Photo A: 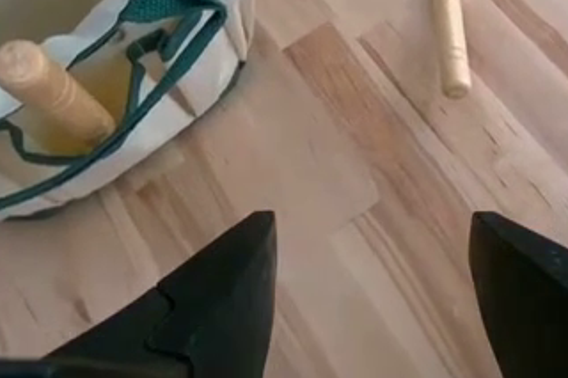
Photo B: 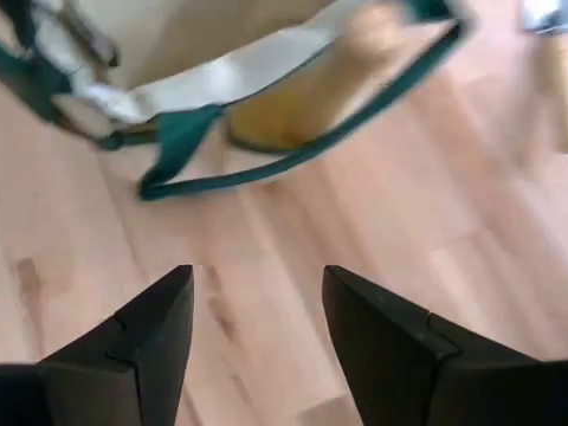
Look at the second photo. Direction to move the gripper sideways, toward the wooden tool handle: right.
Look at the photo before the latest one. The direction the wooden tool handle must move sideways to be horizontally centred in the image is right.
